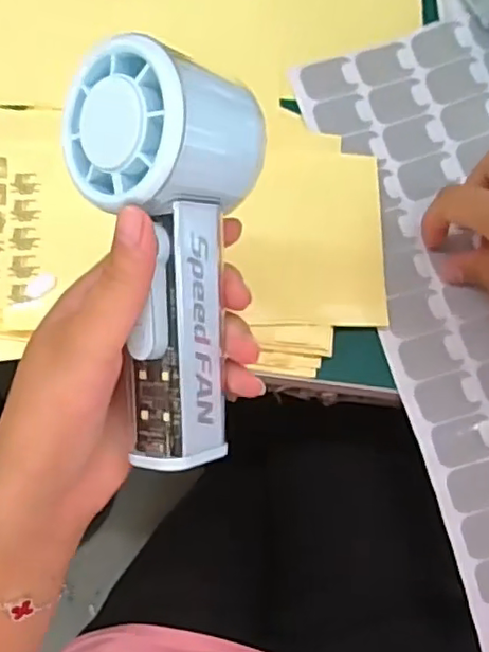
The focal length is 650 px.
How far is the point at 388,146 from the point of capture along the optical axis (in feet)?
1.393

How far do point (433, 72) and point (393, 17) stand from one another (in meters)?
0.048

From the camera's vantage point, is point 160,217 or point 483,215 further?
point 483,215

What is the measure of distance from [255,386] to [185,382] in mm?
29

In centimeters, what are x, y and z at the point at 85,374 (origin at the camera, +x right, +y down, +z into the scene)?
(-5.6, 1.8, 22.3)

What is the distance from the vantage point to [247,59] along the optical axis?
1.410 feet

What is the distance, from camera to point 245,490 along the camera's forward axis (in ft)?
1.782

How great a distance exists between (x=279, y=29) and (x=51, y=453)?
0.329 meters

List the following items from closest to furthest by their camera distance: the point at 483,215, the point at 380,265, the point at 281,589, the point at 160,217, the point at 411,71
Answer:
the point at 160,217 → the point at 483,215 → the point at 380,265 → the point at 411,71 → the point at 281,589

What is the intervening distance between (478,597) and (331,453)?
188mm

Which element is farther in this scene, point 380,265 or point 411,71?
point 411,71

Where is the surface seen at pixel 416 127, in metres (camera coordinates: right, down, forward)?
(0.105, -0.120, 0.428)

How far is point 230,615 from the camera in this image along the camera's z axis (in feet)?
1.665

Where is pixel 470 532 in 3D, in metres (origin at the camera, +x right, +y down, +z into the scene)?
(0.124, 0.116, 0.358)

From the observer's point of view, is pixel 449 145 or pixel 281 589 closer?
pixel 449 145

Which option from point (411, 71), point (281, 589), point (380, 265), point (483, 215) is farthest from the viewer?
point (281, 589)

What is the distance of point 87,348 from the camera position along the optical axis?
0.225 m

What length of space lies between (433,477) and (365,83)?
248 mm

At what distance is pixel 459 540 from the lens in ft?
1.170

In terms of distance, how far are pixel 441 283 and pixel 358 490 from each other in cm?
19.3

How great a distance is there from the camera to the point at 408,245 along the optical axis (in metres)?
0.405

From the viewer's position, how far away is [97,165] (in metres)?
0.238

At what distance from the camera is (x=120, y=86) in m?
0.229
